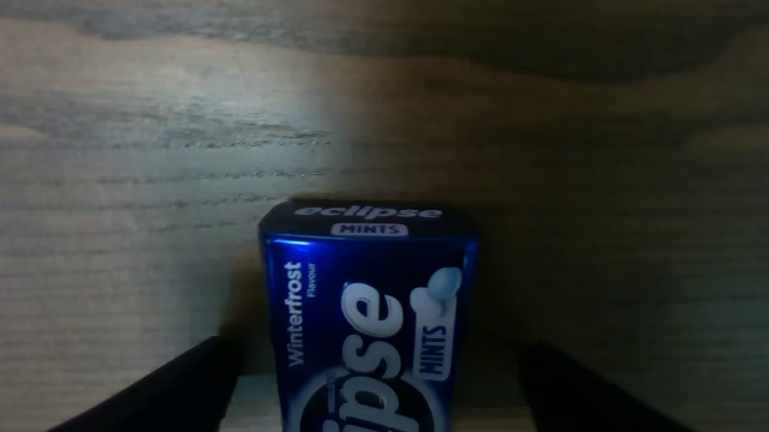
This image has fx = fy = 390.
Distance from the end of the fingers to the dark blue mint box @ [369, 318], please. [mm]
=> 32
